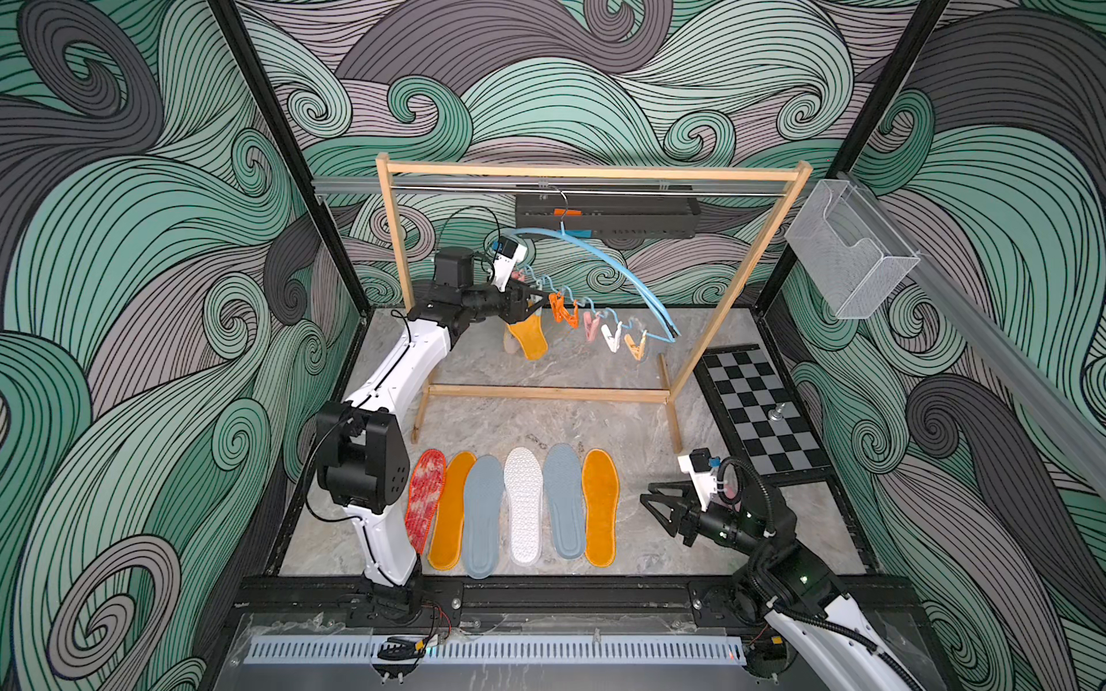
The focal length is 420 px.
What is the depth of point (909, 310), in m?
0.785
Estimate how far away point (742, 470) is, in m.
0.909
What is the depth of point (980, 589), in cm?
66.1
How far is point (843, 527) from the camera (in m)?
0.845
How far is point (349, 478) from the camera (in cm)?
50.3
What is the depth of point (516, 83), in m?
0.828
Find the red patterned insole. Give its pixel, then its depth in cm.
(427, 474), 90.6 cm
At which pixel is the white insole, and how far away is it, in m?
(523, 479), 0.897 m
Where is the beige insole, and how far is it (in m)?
(511, 344), 0.995 m
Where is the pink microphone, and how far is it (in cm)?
(728, 486), 66.8 cm
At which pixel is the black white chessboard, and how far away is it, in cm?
(766, 426), 94.1 cm
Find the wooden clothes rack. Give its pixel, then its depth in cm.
(671, 398), 100.4 cm
